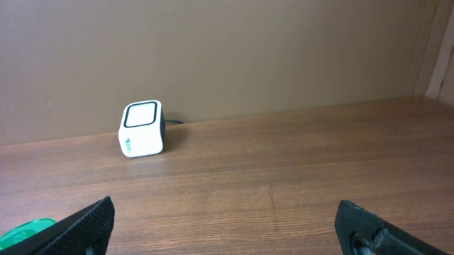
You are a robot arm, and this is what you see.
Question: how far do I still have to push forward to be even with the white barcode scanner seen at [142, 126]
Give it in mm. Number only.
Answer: 374

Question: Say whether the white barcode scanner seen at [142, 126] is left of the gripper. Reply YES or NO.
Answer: YES.

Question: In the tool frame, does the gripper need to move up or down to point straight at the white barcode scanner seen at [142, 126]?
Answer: down

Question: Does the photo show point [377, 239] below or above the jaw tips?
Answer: Below.

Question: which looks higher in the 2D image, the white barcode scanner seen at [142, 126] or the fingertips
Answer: The white barcode scanner seen at [142, 126].

